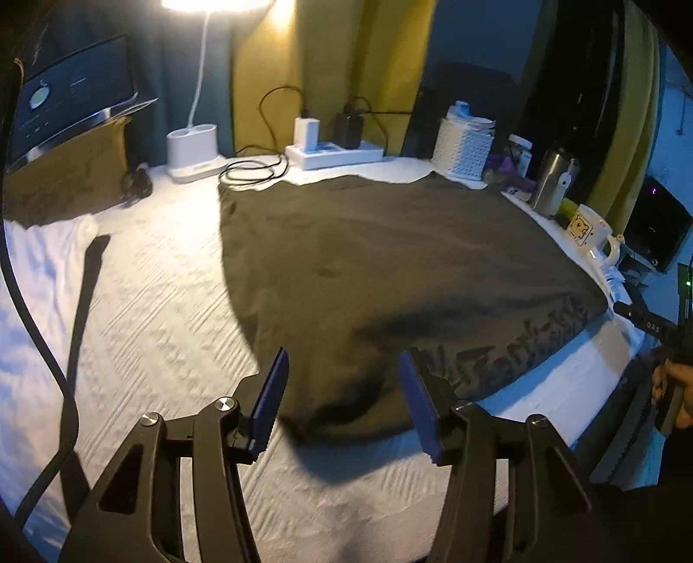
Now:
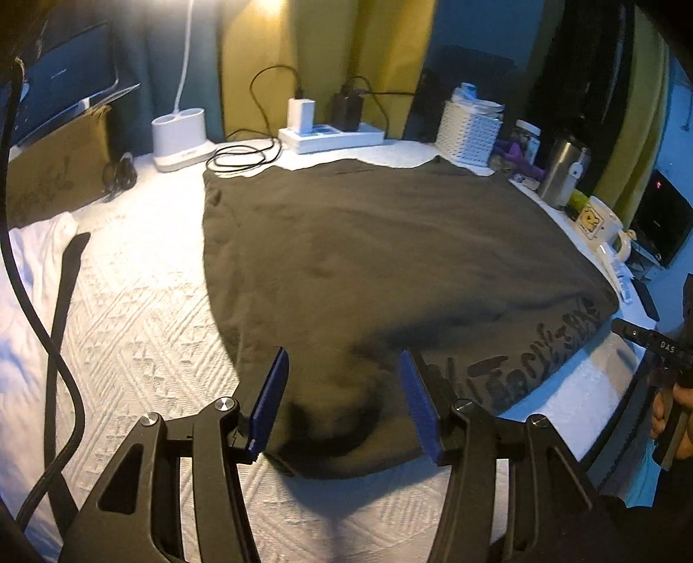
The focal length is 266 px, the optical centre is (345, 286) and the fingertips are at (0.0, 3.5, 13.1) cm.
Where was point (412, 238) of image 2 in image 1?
[409, 245]
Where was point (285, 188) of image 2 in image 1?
[294, 200]
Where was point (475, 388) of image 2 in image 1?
[464, 371]
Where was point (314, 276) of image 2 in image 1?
[322, 276]
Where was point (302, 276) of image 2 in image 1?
[312, 275]
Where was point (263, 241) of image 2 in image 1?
[277, 246]
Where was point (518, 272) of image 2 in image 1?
[507, 274]
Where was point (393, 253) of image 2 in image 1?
[392, 257]
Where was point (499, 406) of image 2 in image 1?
[485, 386]
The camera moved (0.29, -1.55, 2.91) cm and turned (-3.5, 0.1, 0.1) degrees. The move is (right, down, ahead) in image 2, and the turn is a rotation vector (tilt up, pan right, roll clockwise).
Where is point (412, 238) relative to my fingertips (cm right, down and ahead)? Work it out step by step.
In image 1: (409, 245)
Lens distortion: small
With the camera's turn undone = (409, 245) rotated by (3.5, -0.1, -0.1) degrees = (409, 228)
Disparity in y = 228 - 238 = -10 px
Pixels from centre = 228 - 286 = -58 px
Depth = (focal length * move down - pixels from centre * move ahead) / disparity = (266 * (-1.55) - (-58) * 2.91) / (-10) = (-412.3 - (-168.78)) / (-10) = -243.52 / (-10) = 24.4 cm
Right of the camera: about 6.3 cm
Down from the camera: about -4.5 cm
From the fingertips = (right, down, depth) - fingertips = (6.3, -4.5, 24.4) - (0.0, 3.5, 13.1) = (6.3, -8.0, 11.3) cm
Is that point where the fingertips would close? no
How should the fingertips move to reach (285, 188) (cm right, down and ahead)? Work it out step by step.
In image 1: (294, 200)
Lens distortion: small
With the camera's turn undone = (294, 200) rotated by (3.5, -0.1, -0.1) degrees = (292, 182)
Disparity in x = 292 - 285 = 7 px, too small to triangulate
Depth: about 26.9 cm
Right of the camera: about -6.5 cm
Down from the camera: about -10.7 cm
From the fingertips = (right, down, depth) - fingertips = (-6.5, -10.7, 26.9) - (0.0, 3.5, 13.1) = (-6.5, -14.2, 13.8) cm
Is that point where the fingertips would close? no
